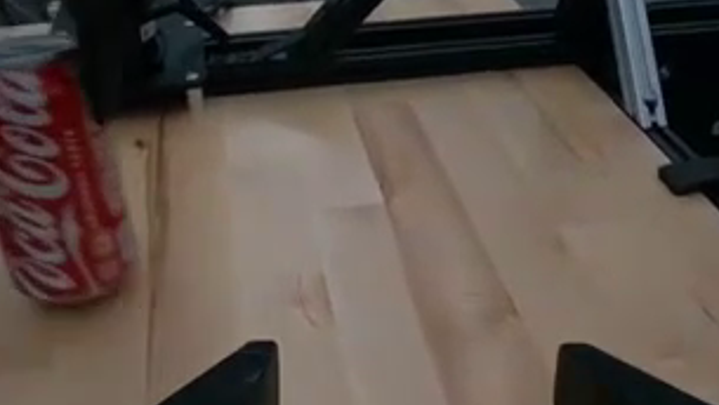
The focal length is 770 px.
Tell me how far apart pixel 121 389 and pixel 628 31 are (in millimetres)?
426

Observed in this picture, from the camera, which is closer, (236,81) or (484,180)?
(484,180)

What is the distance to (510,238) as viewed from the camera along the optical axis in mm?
436

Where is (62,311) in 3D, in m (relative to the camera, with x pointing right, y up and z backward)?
(-0.153, -0.056, -0.388)

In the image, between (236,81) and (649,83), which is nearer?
(649,83)

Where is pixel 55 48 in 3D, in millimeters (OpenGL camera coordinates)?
(-131, 66, -332)

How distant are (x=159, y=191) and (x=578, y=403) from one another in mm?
415

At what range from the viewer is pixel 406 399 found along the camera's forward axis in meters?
0.34

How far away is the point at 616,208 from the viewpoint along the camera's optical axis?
1.507 ft

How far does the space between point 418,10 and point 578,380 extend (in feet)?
2.13

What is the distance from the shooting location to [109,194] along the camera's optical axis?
1.221ft

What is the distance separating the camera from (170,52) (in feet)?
1.93

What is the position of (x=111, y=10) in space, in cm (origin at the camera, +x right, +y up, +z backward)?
(-10.3, 7.9, -32.0)

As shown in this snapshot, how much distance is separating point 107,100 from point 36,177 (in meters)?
0.05

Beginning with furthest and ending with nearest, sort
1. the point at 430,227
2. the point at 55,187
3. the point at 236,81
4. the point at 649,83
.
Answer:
the point at 236,81
the point at 649,83
the point at 430,227
the point at 55,187

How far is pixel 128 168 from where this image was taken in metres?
0.50

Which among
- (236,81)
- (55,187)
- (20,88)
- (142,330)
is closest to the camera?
(20,88)

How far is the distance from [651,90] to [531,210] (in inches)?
6.43

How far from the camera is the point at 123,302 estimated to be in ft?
1.29

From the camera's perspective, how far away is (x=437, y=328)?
1.230 feet

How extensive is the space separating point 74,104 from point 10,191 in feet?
0.17

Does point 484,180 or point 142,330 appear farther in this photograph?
point 484,180

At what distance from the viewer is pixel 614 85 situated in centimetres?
57.8
